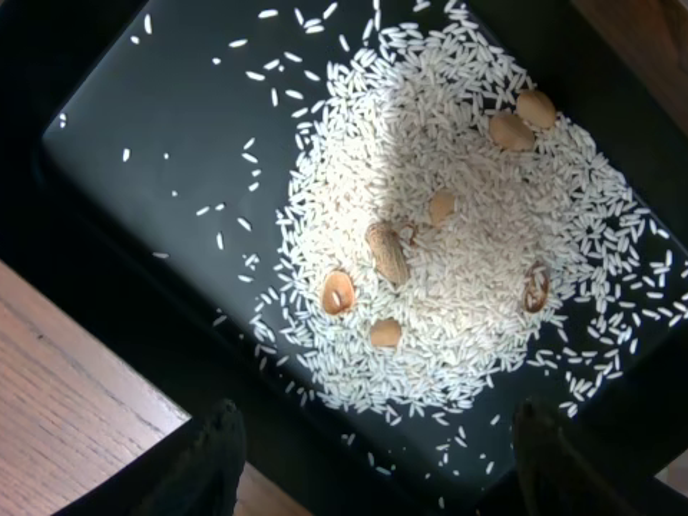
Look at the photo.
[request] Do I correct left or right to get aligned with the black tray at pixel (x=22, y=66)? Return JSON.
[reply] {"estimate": "left"}
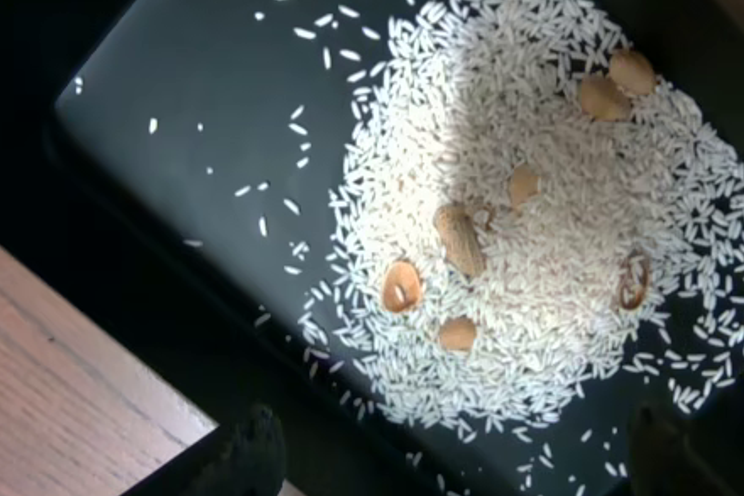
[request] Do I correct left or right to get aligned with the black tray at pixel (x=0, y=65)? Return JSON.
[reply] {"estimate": "left"}
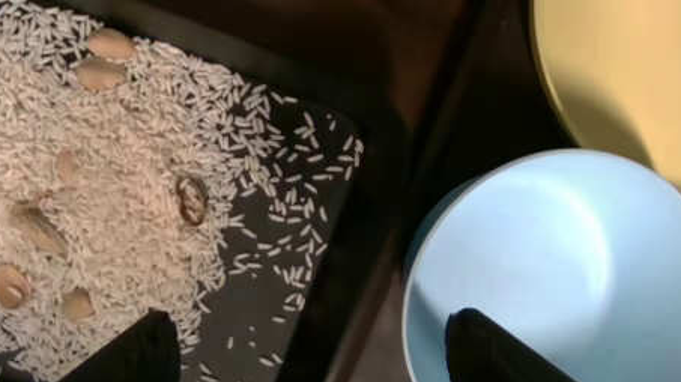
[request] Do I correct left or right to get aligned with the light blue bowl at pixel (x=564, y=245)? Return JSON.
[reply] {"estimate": "right"}
